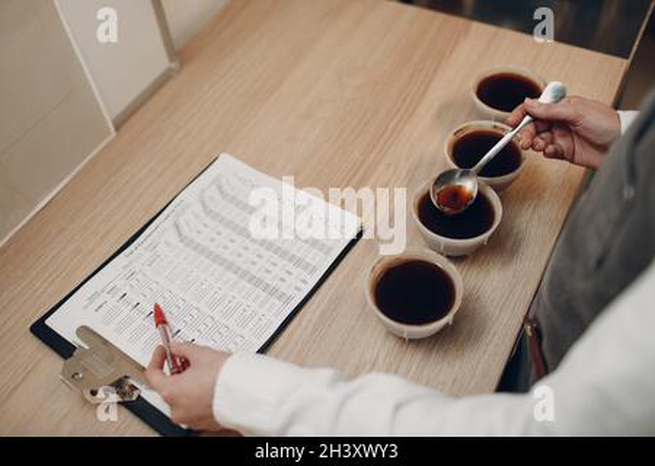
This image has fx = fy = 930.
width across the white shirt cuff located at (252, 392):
7.8 cm
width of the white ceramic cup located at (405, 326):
9.4 cm
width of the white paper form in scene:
17.8 cm
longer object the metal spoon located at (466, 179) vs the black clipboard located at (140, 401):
The black clipboard
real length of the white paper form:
34.0 cm
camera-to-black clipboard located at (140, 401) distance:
92.0 cm
